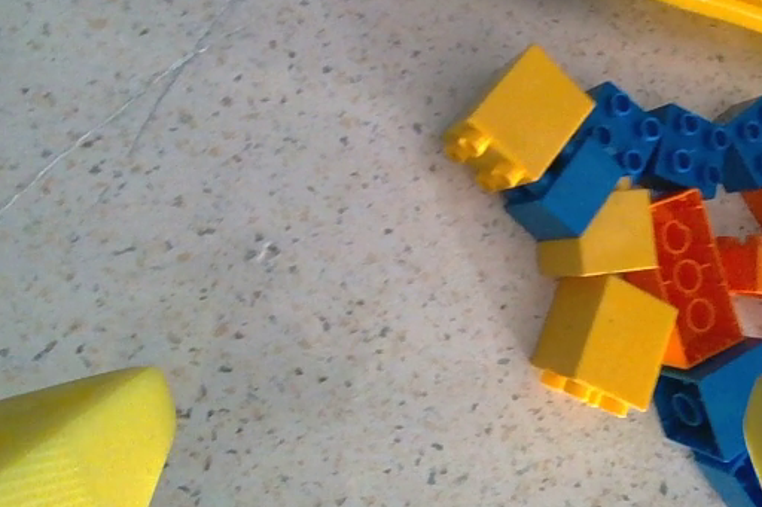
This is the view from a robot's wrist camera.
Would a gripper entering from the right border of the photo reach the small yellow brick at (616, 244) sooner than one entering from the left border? yes
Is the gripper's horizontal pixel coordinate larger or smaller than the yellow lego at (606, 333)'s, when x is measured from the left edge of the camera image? smaller
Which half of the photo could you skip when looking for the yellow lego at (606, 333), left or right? left
